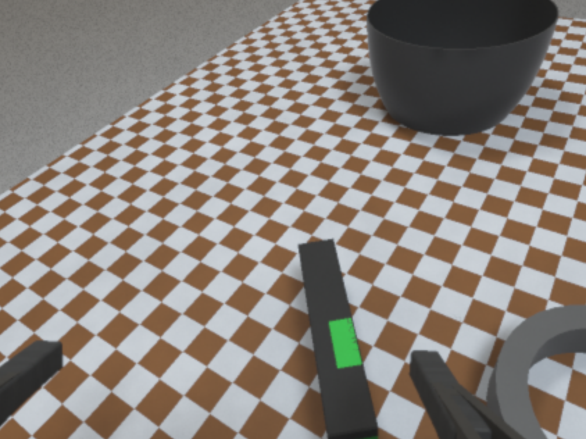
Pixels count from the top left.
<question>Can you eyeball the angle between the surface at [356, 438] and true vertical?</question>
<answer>~0 degrees</answer>
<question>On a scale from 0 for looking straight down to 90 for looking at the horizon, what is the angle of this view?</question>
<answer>~46 degrees</answer>
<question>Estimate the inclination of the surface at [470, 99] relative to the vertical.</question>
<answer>~10 degrees</answer>
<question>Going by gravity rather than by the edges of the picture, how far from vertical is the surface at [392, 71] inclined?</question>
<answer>~6 degrees</answer>
